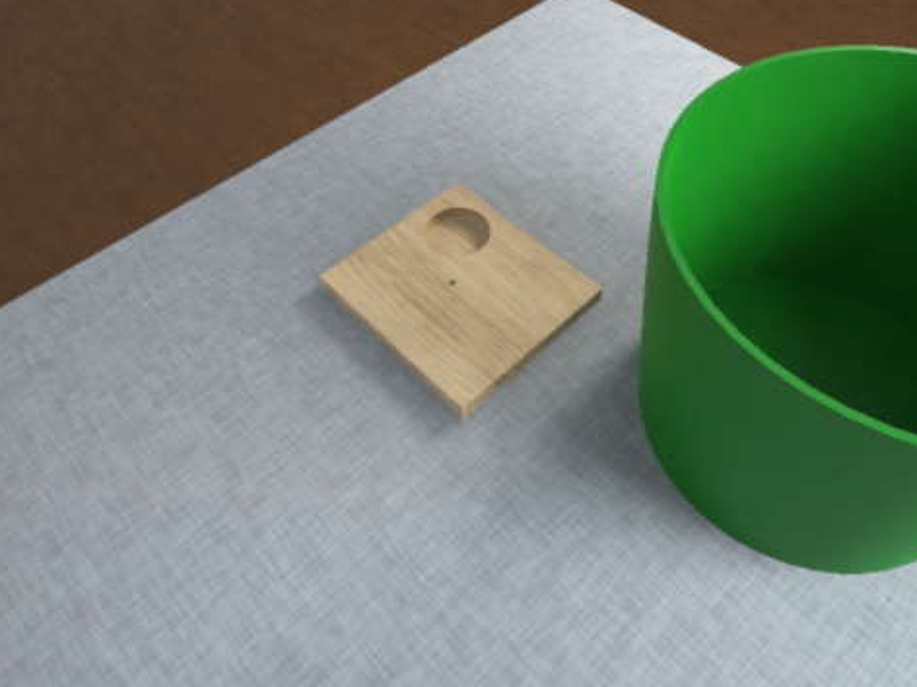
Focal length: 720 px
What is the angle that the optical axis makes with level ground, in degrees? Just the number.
57

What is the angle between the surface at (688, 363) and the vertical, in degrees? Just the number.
5

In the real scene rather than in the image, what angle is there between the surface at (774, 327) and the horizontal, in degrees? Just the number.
0

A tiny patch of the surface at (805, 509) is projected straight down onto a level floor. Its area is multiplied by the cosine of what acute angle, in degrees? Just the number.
85

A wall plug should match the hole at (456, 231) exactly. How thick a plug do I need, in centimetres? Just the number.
5.0

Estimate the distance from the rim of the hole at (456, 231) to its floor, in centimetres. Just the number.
1.0

